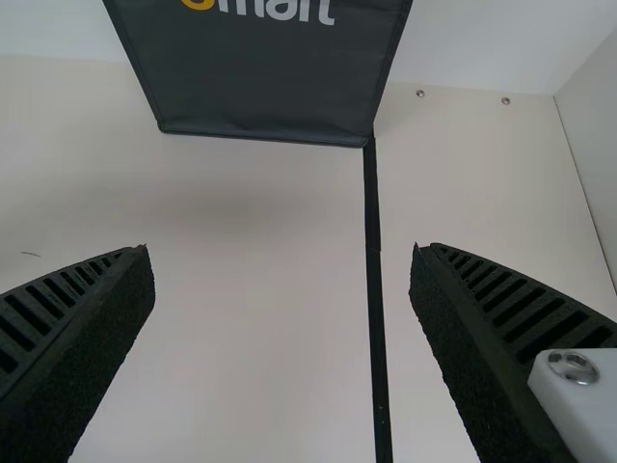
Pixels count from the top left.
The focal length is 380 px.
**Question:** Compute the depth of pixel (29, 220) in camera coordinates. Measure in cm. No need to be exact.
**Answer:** Approximately 46 cm

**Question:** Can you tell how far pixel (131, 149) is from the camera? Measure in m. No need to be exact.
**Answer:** Approximately 0.51 m

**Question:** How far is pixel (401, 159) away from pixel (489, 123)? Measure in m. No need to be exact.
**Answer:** Approximately 0.17 m

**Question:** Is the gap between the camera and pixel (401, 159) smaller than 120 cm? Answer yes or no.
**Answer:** Yes

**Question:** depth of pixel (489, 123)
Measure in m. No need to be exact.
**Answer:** Approximately 0.58 m

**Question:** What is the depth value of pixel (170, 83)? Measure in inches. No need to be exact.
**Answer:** Approximately 18 in

